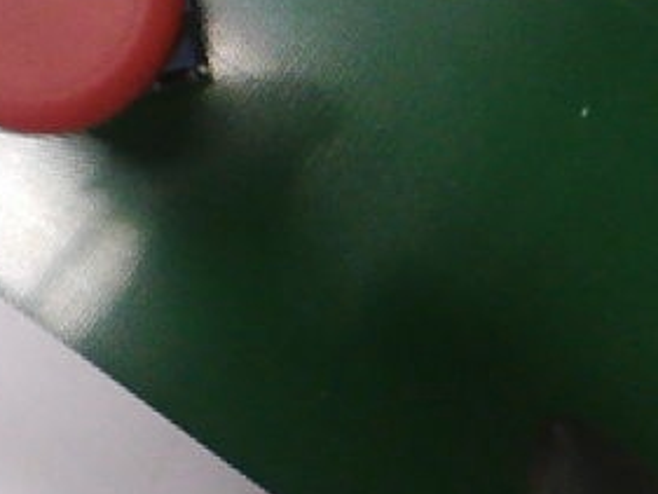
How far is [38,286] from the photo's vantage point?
0.716 feet

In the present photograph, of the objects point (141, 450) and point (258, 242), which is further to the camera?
point (141, 450)

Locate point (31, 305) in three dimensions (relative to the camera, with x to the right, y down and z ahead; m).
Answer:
(-0.057, 0.011, 0.218)

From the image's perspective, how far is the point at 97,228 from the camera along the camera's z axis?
0.218 metres

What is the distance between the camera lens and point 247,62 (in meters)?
0.217

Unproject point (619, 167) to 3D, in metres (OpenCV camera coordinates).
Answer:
(0.054, -0.015, 0.225)

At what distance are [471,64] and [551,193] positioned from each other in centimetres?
2.9

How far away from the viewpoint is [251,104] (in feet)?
0.714

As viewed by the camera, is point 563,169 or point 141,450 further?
point 141,450

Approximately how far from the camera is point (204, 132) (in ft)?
0.713

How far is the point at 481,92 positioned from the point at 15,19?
122mm

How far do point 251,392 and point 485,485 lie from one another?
48mm

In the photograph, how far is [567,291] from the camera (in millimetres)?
227

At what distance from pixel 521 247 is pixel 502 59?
35mm

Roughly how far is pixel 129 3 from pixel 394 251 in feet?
0.380

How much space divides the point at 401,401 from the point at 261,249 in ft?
0.131

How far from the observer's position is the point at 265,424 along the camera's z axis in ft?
0.738

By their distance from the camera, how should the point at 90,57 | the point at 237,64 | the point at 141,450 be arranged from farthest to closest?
the point at 141,450, the point at 237,64, the point at 90,57

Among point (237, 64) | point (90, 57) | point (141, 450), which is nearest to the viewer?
point (90, 57)

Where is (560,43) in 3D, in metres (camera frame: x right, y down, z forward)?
(0.043, -0.038, 0.221)

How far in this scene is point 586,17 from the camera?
22.1 centimetres

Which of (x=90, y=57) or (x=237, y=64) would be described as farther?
(x=237, y=64)

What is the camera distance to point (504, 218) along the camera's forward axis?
8.83 inches
